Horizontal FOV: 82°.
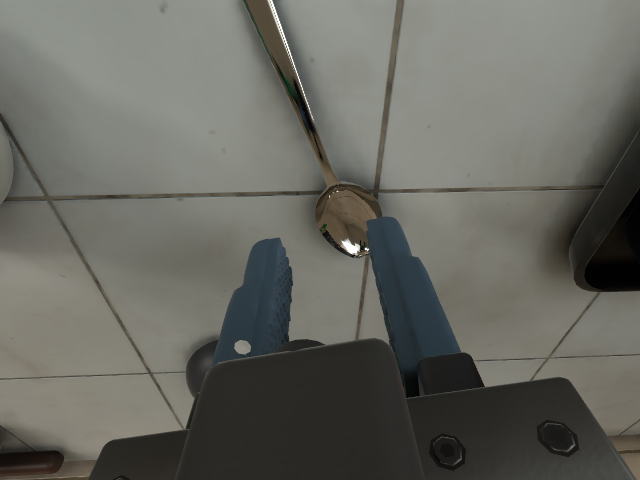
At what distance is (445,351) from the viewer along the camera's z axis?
0.072 metres

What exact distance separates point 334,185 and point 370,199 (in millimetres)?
27

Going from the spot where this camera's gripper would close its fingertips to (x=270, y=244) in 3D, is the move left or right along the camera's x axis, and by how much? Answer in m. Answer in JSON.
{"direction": "left", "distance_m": 0.019}

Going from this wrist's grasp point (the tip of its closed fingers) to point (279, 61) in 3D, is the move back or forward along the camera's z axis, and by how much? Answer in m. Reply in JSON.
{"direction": "forward", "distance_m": 0.038}

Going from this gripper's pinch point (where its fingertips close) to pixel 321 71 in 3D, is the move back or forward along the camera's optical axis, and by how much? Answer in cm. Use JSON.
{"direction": "forward", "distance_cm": 5.0}

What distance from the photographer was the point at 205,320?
302mm

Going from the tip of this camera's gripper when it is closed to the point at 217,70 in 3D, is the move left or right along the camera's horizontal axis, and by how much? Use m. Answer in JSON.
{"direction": "left", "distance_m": 0.052}

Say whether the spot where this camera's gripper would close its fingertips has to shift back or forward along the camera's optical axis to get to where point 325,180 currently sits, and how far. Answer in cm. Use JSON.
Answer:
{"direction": "forward", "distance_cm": 7.0}

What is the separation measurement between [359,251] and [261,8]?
147 mm

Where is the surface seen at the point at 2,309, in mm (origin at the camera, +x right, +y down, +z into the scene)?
(-245, 54, 282)

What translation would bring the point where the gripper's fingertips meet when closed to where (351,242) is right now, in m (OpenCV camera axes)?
(0.018, -0.002, 0.114)

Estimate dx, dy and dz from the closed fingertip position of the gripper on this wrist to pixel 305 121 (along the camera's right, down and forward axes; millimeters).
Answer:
(-10, -61, 52)

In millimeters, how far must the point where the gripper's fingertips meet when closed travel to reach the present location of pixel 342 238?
112

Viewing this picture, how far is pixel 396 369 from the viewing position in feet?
0.144

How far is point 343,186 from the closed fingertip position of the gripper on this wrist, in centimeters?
9.3

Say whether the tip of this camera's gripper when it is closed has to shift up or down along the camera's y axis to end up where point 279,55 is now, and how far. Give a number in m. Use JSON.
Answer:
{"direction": "up", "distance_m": 0.086}

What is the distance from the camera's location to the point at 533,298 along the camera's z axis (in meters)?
0.303

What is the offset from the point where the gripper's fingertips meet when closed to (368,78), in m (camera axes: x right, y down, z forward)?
(0.021, -0.083, 0.053)

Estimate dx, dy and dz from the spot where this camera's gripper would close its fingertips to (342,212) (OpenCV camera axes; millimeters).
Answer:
(12, -21, 104)
